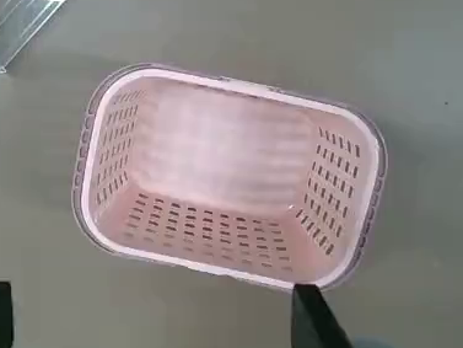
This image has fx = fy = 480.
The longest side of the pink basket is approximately 29.7 cm.
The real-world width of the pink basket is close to 19.9 cm.
